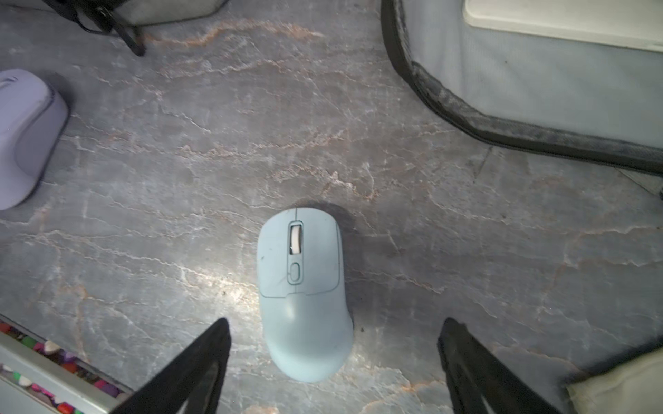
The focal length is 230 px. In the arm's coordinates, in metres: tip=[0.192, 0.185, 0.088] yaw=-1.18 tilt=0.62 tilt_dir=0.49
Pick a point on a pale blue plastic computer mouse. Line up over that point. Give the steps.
Pale blue plastic computer mouse: at (302, 296)
Going straight down, the gripper lands at: (336, 306)
Gap right in the picture ≈ -0.021 m
Gap up in the picture ≈ 0.005 m
Picture right, in the arm's axes = (cos(yaw), sin(yaw)) = (cos(-1.18), sin(-1.18)) = (0.381, -0.925)
Picture up, in the arm's axes = (-sin(yaw), cos(yaw)) = (0.925, 0.381)
Move = gap right × picture right + gap up × picture up = -0.021 × (0.381, -0.925) + 0.005 × (0.925, 0.381) = (-0.003, 0.021) m
New position = tip + move = (0.192, 0.185) + (-0.003, 0.021) = (0.189, 0.206) m
Distance to move = √((-0.003)² + 0.021²) = 0.021 m
Lined up before moving (within 0.02 m)? 0.021 ≥ 0.02, so no
